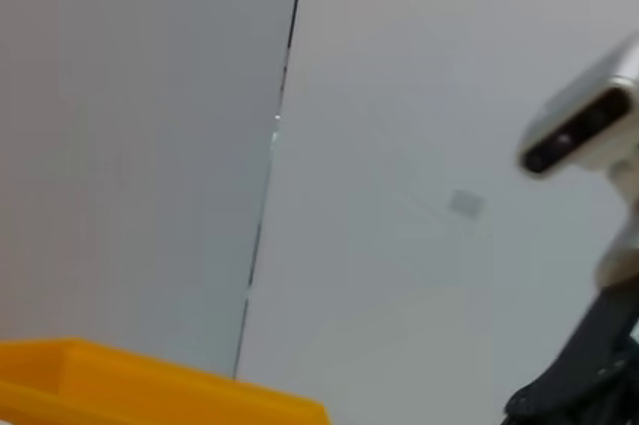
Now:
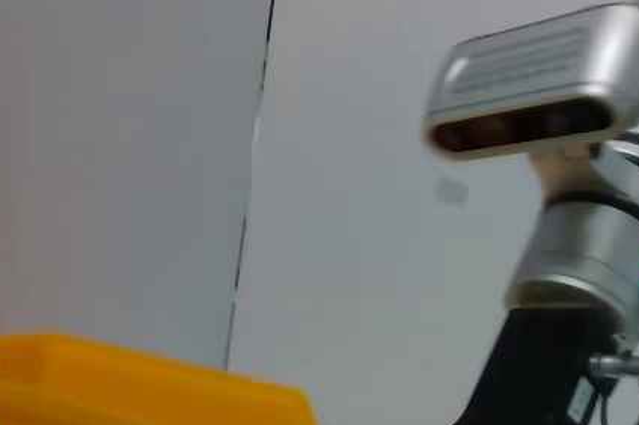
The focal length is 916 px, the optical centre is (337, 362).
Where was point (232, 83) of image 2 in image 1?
[250, 91]
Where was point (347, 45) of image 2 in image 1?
[364, 56]
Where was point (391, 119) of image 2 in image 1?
[405, 130]
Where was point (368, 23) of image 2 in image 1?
[385, 34]
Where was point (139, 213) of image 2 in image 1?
[156, 219]
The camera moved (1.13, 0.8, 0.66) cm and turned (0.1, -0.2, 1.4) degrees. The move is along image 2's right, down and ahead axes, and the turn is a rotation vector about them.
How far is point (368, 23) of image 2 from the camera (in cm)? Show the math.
Same point in image 1: (385, 34)
Lens distortion: small
With the camera's turn undone = (385, 34) rotated by (-0.1, 0.2, -1.4) degrees = (380, 35)
Disparity in x = 380 - 368 = 12 px
Pixels from centre = 380 - 337 = 43 px
Depth = (focal length · move right - pixels from centre · move ahead) / disparity = (916 · 1.13 - 43 · 0.66) / 12 = (1035.08 - 28.38) / 12 = 1006.7 / 12 = 83.9 cm
